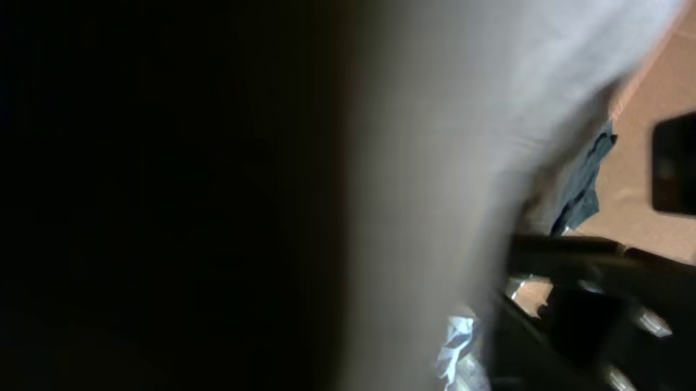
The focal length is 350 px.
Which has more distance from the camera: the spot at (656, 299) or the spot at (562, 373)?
spot at (656, 299)
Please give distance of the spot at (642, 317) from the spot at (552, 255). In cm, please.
3.1
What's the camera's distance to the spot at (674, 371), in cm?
11.0
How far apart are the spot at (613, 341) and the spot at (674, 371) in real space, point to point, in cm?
1.6
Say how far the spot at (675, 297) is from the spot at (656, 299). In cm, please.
0.5
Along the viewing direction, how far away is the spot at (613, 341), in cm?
12.1
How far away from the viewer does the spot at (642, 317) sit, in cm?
11.5
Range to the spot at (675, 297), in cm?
10.9
